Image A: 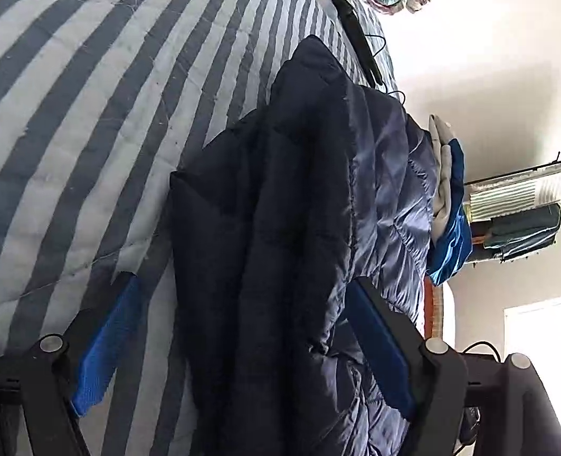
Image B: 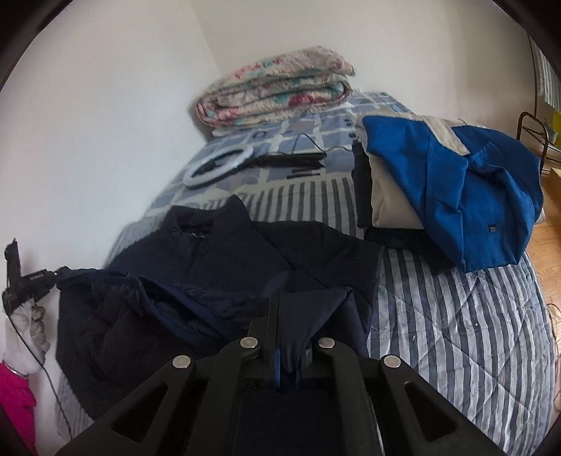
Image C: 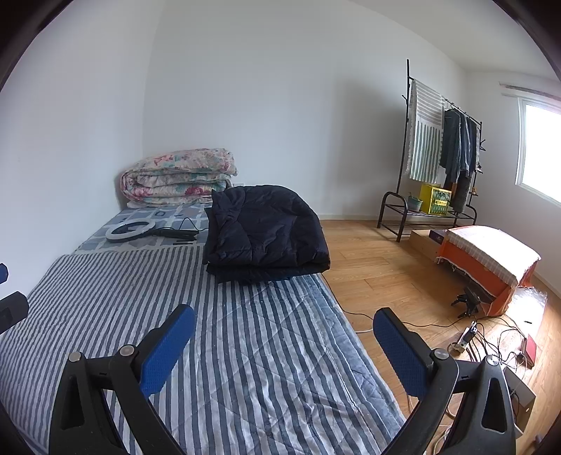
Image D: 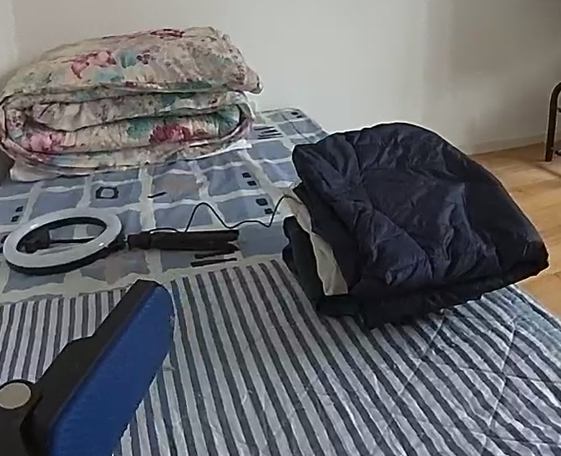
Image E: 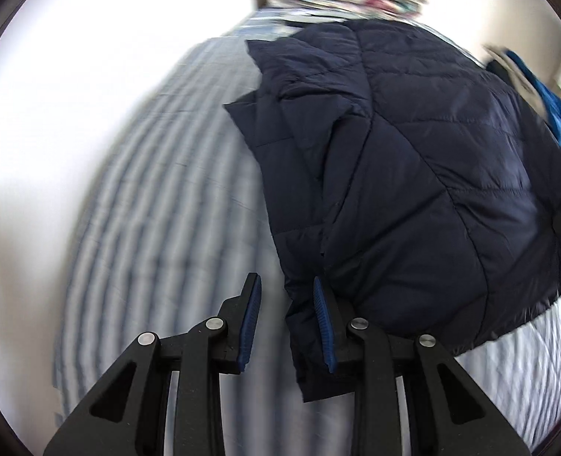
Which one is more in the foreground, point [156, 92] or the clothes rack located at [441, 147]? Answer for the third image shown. point [156, 92]
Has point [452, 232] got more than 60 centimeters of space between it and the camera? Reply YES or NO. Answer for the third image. YES
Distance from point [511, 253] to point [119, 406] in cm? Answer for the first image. 271.8 centimeters
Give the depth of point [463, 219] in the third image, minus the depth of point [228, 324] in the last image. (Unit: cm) 184.5 centimeters
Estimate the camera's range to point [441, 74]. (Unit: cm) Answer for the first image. 158.9 centimeters
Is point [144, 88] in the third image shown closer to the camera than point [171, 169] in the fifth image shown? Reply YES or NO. NO
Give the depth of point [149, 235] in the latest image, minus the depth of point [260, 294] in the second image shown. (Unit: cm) -10.5 centimeters
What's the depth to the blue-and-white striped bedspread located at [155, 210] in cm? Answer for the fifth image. 15.6 centimeters
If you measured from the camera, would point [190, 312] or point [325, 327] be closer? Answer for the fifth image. point [325, 327]
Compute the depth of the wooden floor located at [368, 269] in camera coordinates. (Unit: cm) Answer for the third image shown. 122.5 centimeters
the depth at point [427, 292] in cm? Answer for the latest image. 8.2 centimeters
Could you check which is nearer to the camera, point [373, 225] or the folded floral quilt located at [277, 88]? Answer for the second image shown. point [373, 225]
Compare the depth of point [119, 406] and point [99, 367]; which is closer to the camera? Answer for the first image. point [99, 367]
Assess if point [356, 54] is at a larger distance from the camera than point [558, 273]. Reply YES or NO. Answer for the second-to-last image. YES
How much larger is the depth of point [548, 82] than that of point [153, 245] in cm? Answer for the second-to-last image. 116.6 centimeters
